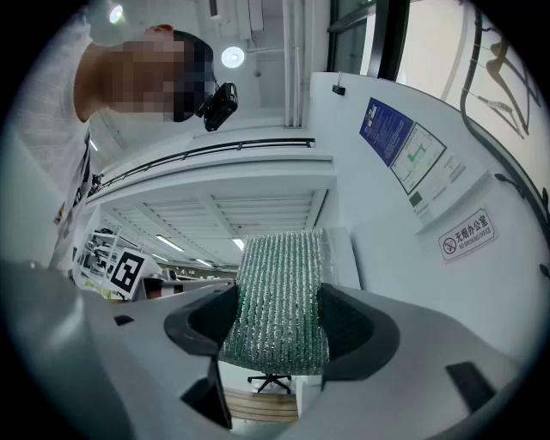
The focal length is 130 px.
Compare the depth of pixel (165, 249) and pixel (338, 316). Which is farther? pixel (165, 249)
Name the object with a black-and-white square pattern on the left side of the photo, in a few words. a fiducial marker
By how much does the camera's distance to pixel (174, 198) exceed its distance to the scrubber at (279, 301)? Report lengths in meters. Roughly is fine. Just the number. 1.66
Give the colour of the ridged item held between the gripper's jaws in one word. green
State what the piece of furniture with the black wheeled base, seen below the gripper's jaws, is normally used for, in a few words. sitting on
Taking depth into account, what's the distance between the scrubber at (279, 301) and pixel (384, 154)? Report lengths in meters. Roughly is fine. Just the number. 0.95
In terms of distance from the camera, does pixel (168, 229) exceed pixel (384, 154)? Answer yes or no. yes
